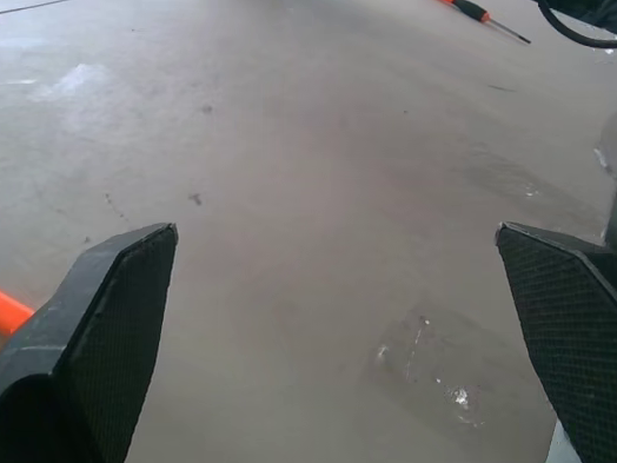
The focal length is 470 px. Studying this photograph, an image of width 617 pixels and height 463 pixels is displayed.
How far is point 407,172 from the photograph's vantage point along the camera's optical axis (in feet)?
0.839

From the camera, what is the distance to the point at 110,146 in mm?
212

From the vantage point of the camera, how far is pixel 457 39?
41.1 cm

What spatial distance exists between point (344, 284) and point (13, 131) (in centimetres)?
16.3

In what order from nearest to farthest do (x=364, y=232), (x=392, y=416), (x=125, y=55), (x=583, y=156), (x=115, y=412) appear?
(x=115, y=412)
(x=392, y=416)
(x=364, y=232)
(x=125, y=55)
(x=583, y=156)

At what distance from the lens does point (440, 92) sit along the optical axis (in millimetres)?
329

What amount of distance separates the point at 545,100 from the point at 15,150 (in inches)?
14.22

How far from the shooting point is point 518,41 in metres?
0.443

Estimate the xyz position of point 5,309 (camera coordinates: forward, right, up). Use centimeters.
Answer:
(14.1, -9.4, -2.4)

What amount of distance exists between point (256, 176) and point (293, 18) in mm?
198

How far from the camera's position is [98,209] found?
185mm

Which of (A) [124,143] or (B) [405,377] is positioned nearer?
(B) [405,377]

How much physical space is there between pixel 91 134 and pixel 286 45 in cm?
16.5

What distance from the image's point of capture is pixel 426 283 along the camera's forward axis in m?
0.201

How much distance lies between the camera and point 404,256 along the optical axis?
21.0cm

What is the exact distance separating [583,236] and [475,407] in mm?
139

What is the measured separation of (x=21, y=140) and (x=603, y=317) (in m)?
0.223

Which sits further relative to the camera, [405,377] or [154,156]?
[154,156]

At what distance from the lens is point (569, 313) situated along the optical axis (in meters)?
0.077

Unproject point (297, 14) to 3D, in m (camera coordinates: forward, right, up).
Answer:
(0.365, -0.009, 0.174)

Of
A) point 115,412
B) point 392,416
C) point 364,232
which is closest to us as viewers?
point 115,412

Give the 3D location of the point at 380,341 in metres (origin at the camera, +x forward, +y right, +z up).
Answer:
(0.176, 0.027, -0.041)

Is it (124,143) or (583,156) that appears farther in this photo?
(583,156)
